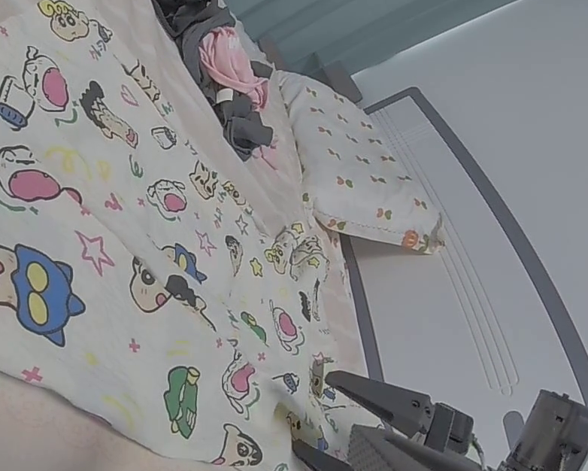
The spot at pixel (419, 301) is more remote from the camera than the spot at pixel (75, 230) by 78.0 centimetres.
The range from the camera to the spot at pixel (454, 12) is 161.0 centimetres.
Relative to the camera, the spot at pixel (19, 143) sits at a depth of 16.4 centimetres.
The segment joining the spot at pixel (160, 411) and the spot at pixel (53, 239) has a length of 11.2 centimetres.
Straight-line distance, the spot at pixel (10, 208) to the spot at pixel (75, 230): 4.0 centimetres.
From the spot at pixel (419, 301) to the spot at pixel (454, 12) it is 135.4 centimetres.
